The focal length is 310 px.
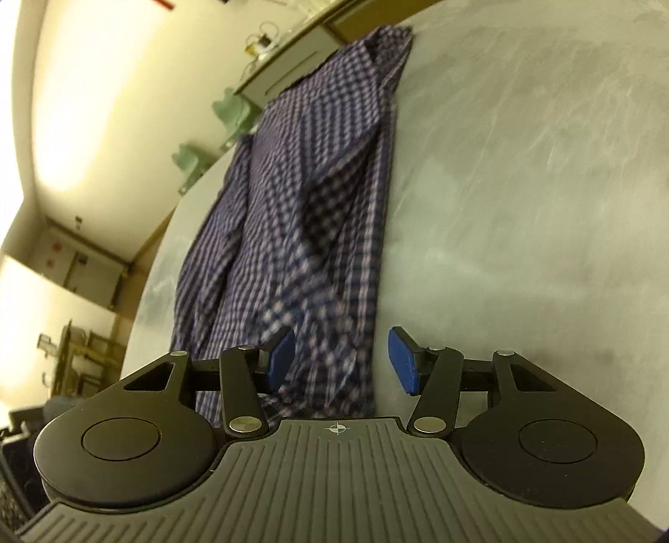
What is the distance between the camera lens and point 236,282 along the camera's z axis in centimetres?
31.5

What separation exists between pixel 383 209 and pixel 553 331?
0.442ft

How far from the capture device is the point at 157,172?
254.8cm

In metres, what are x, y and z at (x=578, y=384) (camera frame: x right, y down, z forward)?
(0.095, 0.046, 0.093)

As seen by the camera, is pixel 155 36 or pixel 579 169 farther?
pixel 155 36

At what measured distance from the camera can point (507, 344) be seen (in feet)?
0.402

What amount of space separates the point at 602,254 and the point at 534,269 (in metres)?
0.036

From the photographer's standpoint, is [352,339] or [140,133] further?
[140,133]

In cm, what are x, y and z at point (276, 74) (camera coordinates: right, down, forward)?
(-33.1, -97.3, 131.0)

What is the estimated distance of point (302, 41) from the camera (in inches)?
44.21

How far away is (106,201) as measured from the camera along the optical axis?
3.063 meters

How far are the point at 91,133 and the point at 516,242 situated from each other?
336.8 centimetres

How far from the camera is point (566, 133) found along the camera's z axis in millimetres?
134

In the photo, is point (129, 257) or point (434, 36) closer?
point (434, 36)

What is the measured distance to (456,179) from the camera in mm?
181

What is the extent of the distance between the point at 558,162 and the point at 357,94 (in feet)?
0.777

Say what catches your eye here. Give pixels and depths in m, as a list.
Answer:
- grey table (523, 167): 0.149 m

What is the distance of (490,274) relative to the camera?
0.467 feet
